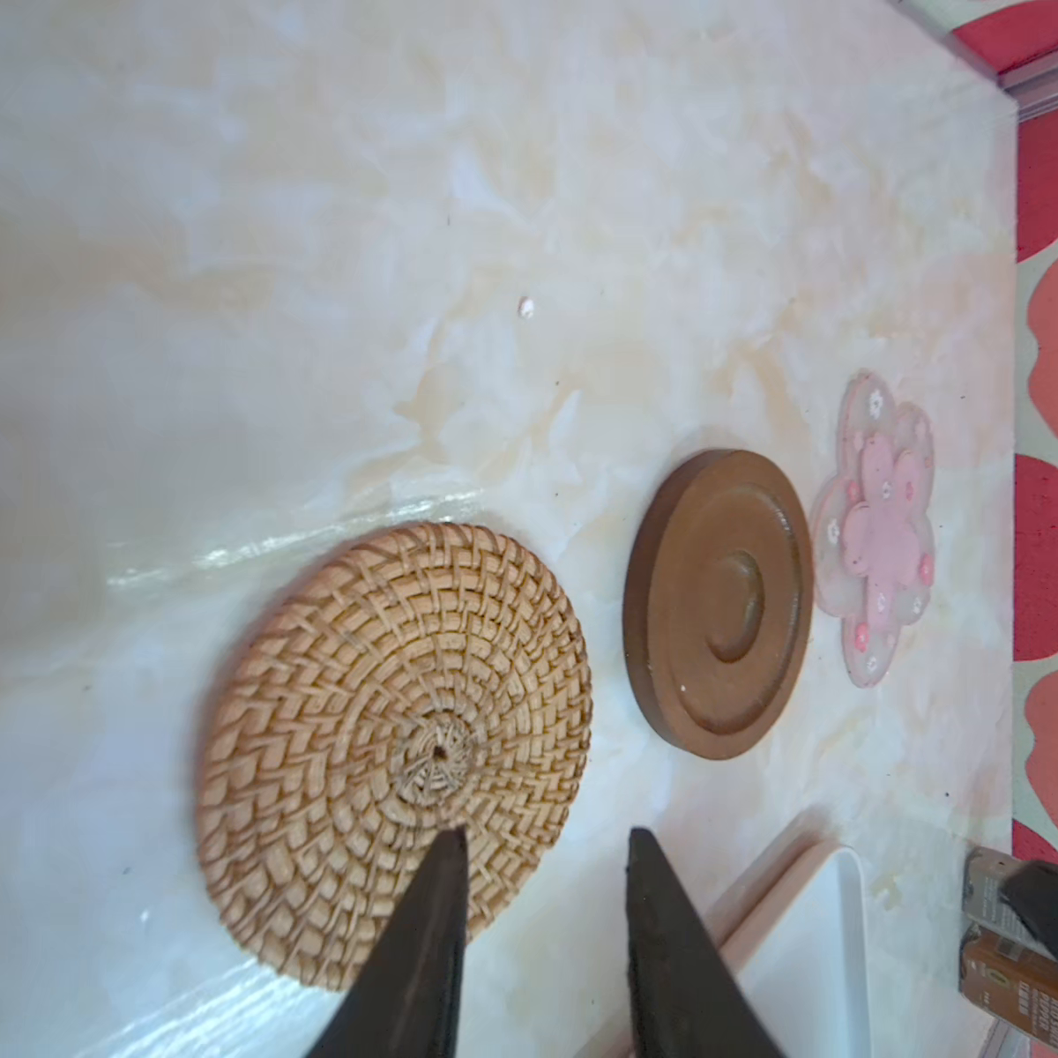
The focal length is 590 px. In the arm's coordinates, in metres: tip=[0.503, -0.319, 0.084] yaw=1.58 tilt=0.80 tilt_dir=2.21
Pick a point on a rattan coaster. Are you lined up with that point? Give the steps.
Rattan coaster: at (393, 750)
Spot straight below the gripper: (383, 735)
Error right in the picture ≈ 0.002 m
Error up in the picture ≈ -0.004 m
Picture right, in the arm's axes = (cos(yaw), sin(yaw)) = (cos(1.58), sin(1.58)) = (-0.009, 1.000)
Picture up, in the arm's axes = (-sin(yaw), cos(yaw)) = (-1.000, -0.009)
Move = error right × picture right + error up × picture up = 0.002 × (-0.009, 1.000) + (-0.004) × (-1.000, -0.009) = (0.004, 0.002) m
Target = tip + move = (0.503, -0.319) + (0.004, 0.002) = (0.507, -0.317) m
Distance to move = √(0.004² + 0.002²) = 0.004 m
Lined up (within 0.02 m)? 0.004 < 0.02, so yes
